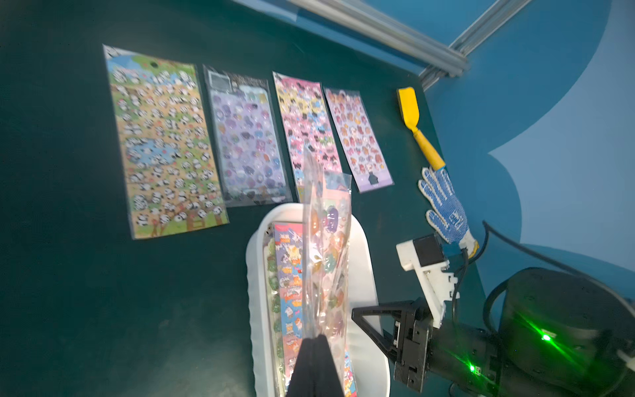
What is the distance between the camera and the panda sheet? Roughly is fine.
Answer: 27 cm
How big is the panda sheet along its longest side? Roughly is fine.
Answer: 22 cm
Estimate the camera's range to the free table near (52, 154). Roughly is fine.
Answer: 22 cm
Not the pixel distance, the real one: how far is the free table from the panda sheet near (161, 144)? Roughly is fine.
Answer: 9 cm
